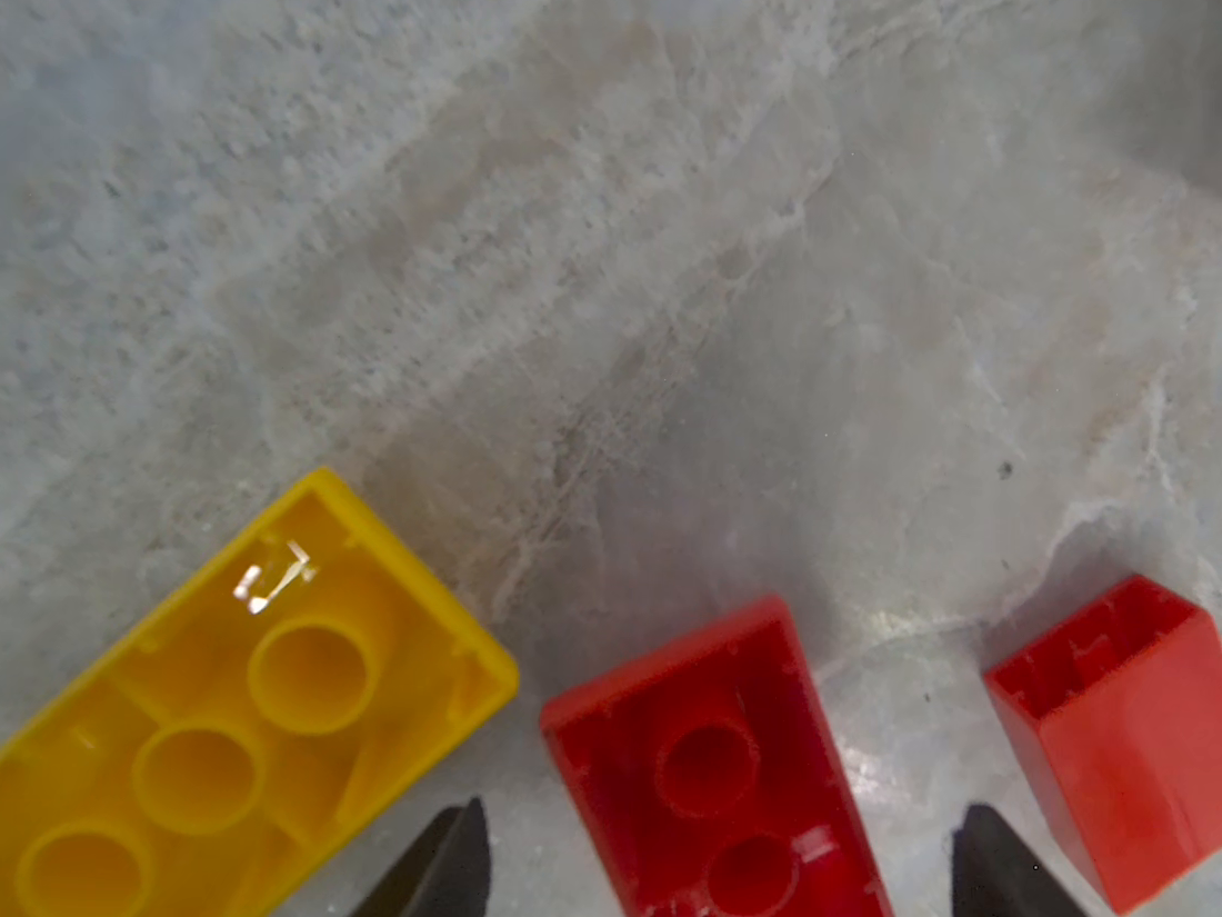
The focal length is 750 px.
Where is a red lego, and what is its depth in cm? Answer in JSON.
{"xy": [694, 755], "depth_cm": 9.8}
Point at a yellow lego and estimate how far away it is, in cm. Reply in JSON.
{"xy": [87, 870], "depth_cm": 8.3}
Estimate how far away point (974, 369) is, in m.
0.11
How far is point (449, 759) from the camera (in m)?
0.11
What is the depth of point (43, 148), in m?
0.09
